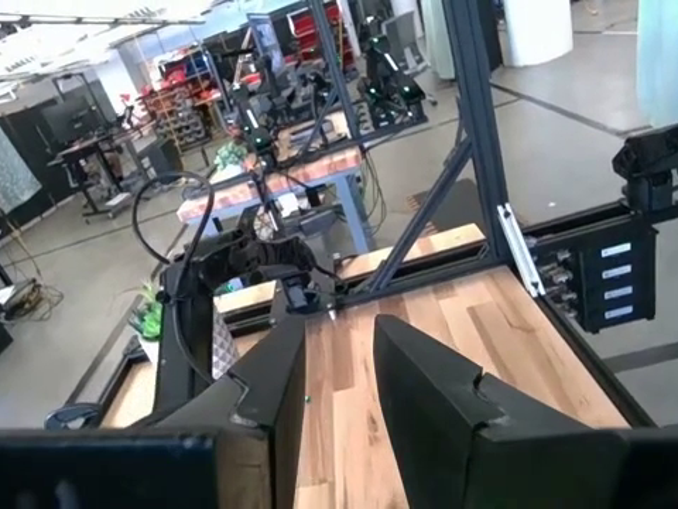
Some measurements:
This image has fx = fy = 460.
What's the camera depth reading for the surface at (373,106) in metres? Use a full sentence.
From where the picture was taken, the surface at (373,106) is about 2.2 metres away.
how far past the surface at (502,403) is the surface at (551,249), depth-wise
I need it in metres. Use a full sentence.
Taking the surface at (502,403) as the reference, the surface at (551,249) is farther away by 0.7 metres.
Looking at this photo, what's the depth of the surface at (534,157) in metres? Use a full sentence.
The distance between the camera and the surface at (534,157) comes out to 3.5 metres.
